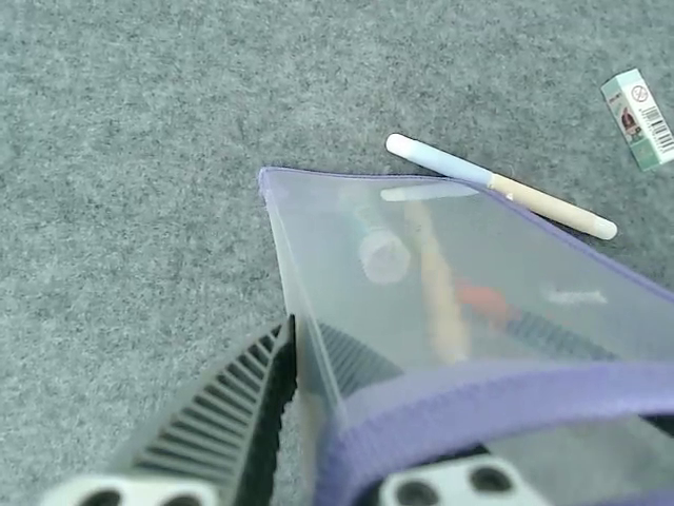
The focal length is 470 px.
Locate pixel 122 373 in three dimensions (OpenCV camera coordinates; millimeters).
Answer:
(-111, 63, 248)

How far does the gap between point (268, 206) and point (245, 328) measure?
0.067 meters

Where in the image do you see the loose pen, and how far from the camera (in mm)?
(496, 185), 272 mm

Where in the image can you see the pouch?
(442, 306)

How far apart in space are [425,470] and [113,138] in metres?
0.258

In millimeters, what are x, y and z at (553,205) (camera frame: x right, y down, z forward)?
(124, -27, 271)

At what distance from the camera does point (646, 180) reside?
0.290 meters

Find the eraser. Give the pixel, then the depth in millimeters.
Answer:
(636, 102), 283 millimeters

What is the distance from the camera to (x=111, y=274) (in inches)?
10.04

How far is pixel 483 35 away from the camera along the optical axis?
296 millimetres

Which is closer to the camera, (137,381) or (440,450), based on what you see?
(440,450)

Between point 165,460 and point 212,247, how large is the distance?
0.192 meters

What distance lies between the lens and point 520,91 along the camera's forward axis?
29.2 cm

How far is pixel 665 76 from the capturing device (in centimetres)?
30.2

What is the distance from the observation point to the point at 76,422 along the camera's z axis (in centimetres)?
24.3

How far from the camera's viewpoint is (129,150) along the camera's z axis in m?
0.266

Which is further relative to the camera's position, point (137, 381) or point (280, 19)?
point (280, 19)

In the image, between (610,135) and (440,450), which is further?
(610,135)

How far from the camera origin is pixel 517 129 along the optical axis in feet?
0.945
